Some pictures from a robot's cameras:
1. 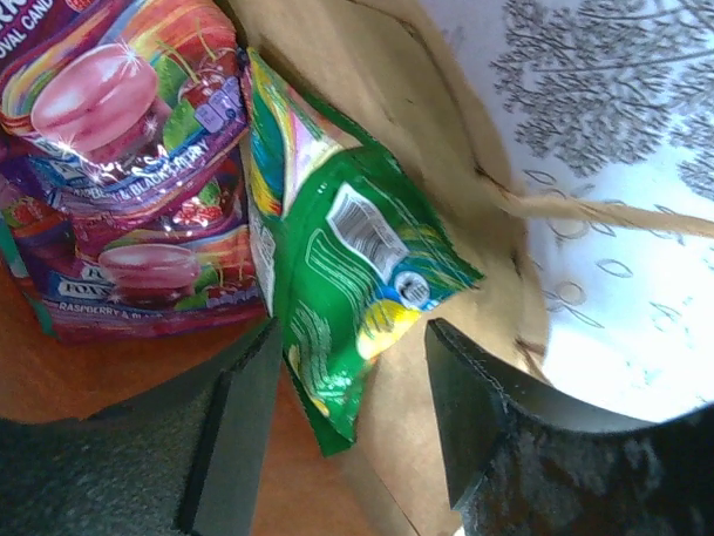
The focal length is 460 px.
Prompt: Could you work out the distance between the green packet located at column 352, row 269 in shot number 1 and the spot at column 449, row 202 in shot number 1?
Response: 4.3 cm

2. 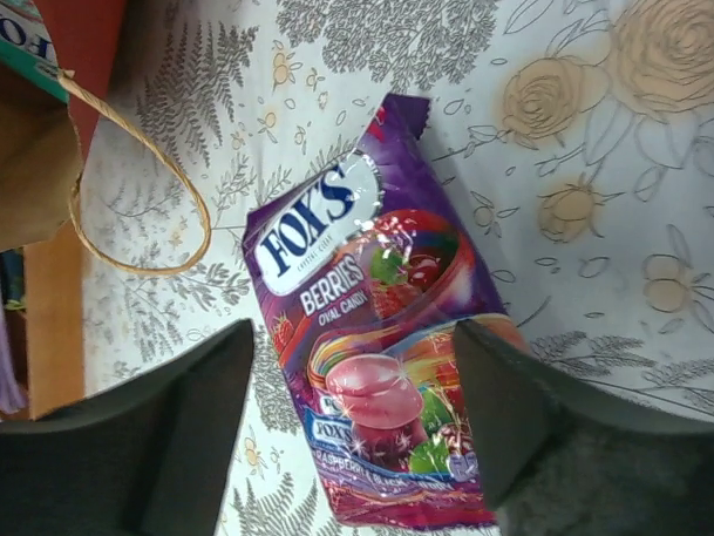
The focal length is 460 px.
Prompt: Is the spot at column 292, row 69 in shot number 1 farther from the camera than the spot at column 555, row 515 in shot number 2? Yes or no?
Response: yes

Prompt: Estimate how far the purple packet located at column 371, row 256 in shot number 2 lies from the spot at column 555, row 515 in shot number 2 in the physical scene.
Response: 10.8 cm

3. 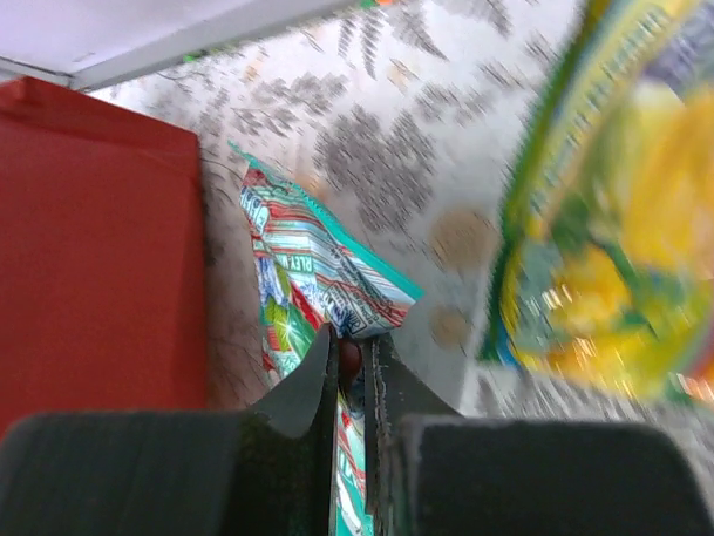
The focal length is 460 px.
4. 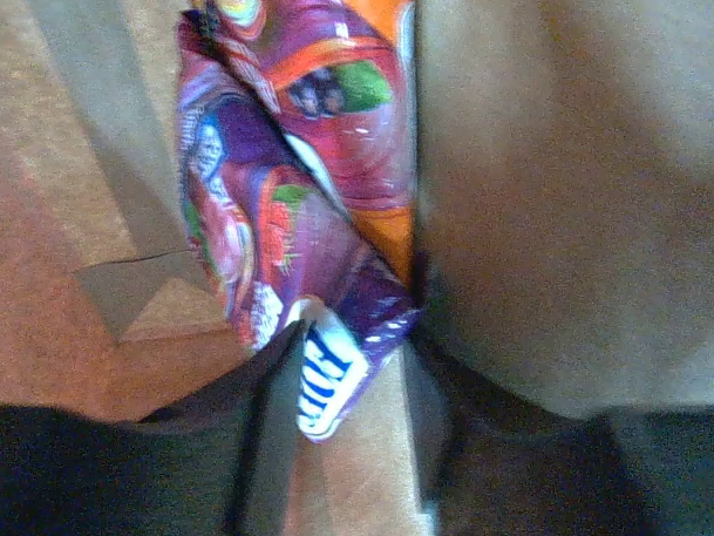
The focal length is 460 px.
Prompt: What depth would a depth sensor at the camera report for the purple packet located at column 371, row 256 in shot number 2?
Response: 16.9 cm

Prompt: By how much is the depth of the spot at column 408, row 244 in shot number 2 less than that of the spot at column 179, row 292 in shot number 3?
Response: 8.8 cm

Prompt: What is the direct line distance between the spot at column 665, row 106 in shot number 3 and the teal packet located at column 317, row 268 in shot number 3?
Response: 11.2 cm

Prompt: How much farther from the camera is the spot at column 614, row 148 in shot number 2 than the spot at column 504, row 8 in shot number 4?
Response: 6.3 cm

